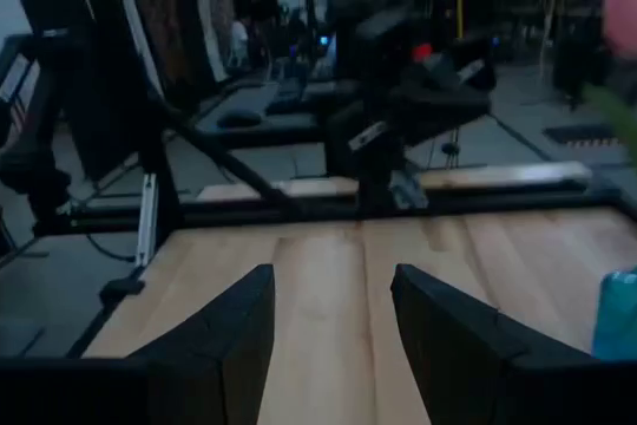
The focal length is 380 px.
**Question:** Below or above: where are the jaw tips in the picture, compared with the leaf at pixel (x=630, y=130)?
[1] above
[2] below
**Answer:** [2]

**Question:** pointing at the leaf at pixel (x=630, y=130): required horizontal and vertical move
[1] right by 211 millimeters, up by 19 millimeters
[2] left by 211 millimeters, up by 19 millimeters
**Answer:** [1]

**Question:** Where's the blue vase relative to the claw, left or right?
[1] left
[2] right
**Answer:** [2]

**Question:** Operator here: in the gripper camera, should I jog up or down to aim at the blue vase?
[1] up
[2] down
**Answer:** [2]

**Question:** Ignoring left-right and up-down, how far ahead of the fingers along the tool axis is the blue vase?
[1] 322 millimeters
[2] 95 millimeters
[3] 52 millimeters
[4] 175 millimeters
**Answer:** [4]

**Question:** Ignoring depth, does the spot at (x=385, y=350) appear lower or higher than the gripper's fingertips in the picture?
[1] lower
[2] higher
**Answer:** [1]

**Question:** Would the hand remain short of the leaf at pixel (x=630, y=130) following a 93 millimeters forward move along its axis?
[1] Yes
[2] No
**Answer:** [1]

